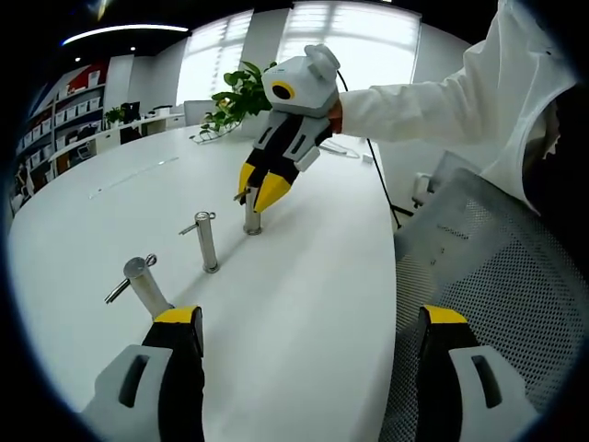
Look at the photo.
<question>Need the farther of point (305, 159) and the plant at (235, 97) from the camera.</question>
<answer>the plant at (235, 97)</answer>
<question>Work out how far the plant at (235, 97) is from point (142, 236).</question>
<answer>68.5 centimetres</answer>
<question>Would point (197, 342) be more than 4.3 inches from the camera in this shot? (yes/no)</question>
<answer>no</answer>
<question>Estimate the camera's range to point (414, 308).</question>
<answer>19.5 centimetres</answer>
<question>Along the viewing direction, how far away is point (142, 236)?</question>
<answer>18.7 centimetres</answer>
